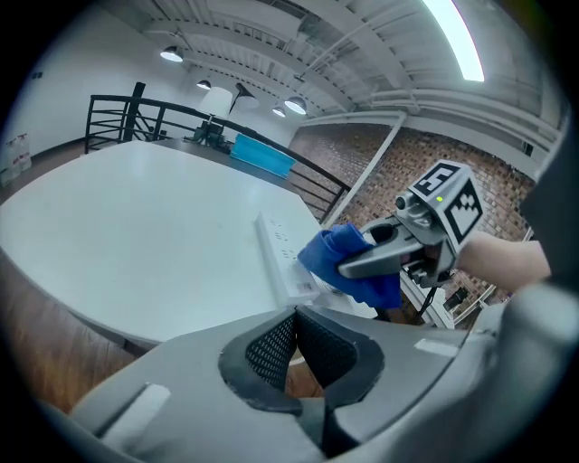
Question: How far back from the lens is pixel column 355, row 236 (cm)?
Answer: Measured from the camera, pixel column 355, row 236 is 14.6 cm away.

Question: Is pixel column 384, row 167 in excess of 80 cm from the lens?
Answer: yes

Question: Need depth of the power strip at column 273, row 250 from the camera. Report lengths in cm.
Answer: The power strip at column 273, row 250 lies at roughly 20.3 cm from the camera.

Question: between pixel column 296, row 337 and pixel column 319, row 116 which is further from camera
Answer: Out of pixel column 296, row 337 and pixel column 319, row 116, the one further from the camera is pixel column 319, row 116.

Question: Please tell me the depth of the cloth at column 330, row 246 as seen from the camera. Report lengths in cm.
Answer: From the lens, the cloth at column 330, row 246 is about 15.6 cm away.

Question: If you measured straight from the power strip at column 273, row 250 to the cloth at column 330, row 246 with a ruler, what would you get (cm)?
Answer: The straight-line distance between the power strip at column 273, row 250 and the cloth at column 330, row 246 is 8.7 cm.

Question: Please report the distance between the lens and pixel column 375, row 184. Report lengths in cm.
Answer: Looking through the camera, pixel column 375, row 184 is about 169.0 cm away.

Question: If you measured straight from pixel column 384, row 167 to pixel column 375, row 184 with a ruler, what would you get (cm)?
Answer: Taking depth into account, pixel column 384, row 167 and pixel column 375, row 184 are 28.3 cm apart.

